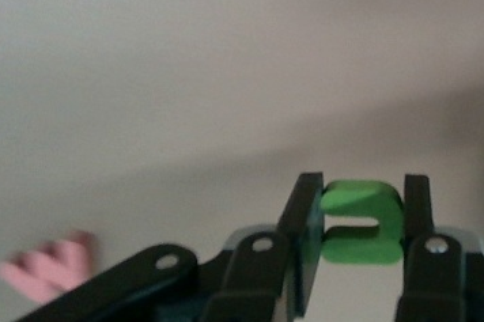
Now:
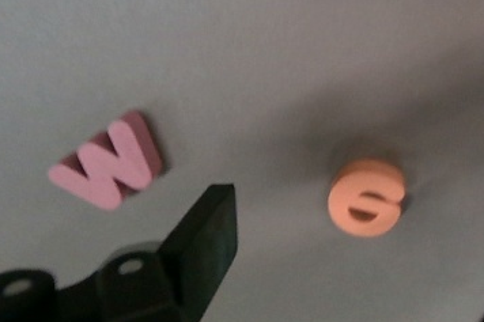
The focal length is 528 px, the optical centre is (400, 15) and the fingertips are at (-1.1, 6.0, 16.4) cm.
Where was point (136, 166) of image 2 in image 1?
[71, 275]
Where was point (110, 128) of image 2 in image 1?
[60, 244]
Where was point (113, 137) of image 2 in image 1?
[60, 252]
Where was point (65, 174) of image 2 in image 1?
[10, 269]
